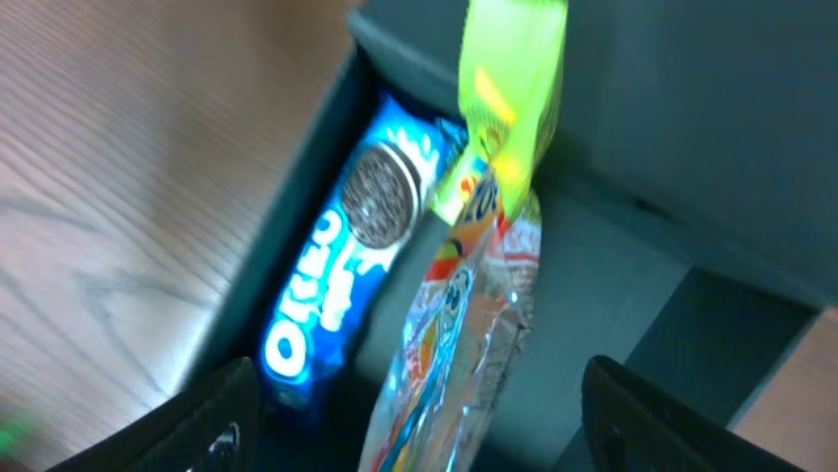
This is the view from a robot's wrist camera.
> Robot: what's my move to the blue packet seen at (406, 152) in my own frame, on all axes, in metres?
0.004 to the left, 0.027 up, 0.111 forward
